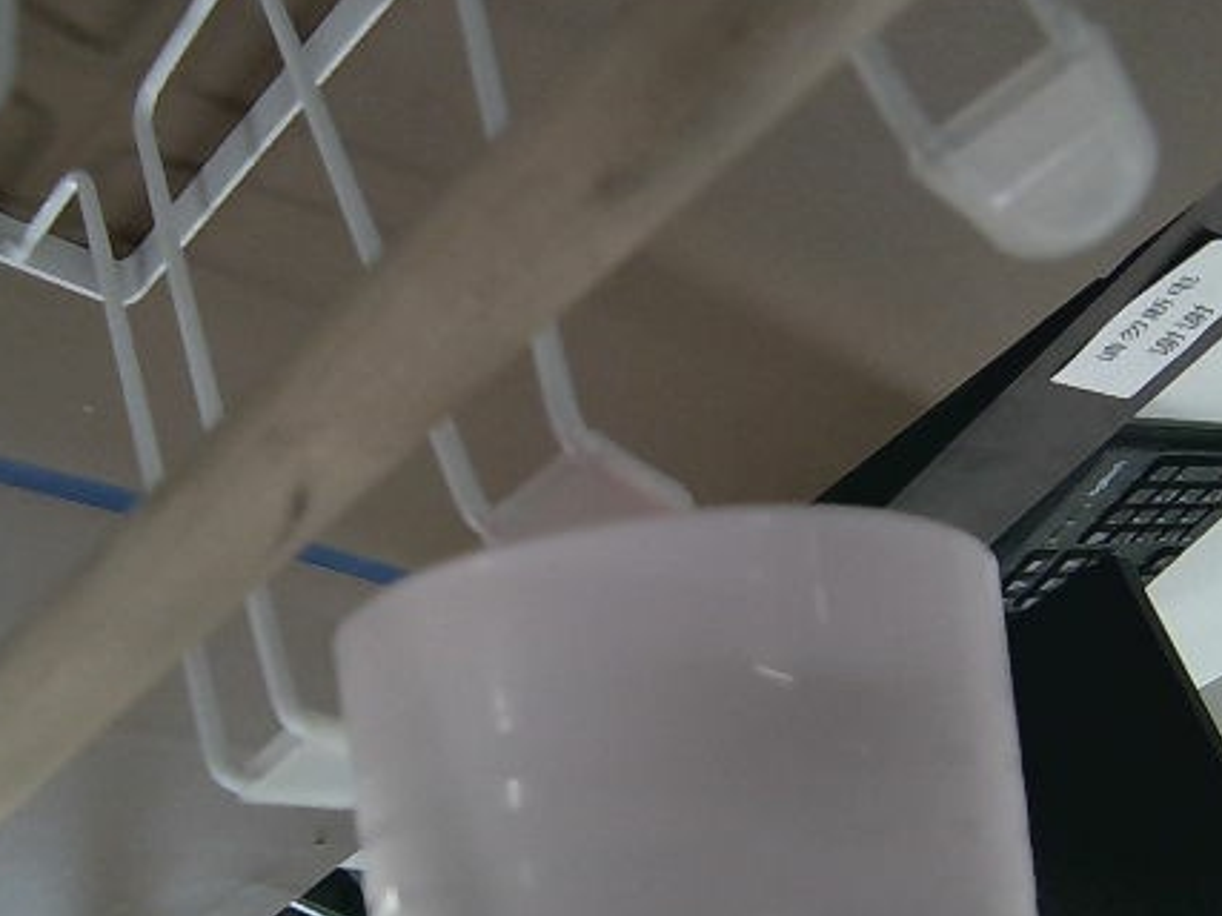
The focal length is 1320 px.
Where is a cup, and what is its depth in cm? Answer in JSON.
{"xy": [696, 860], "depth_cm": 11.1}
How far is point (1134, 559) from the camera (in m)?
0.784
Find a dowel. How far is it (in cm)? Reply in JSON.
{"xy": [465, 373], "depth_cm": 10.6}
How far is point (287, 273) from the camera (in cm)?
32.2
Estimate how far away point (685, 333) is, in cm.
38.0
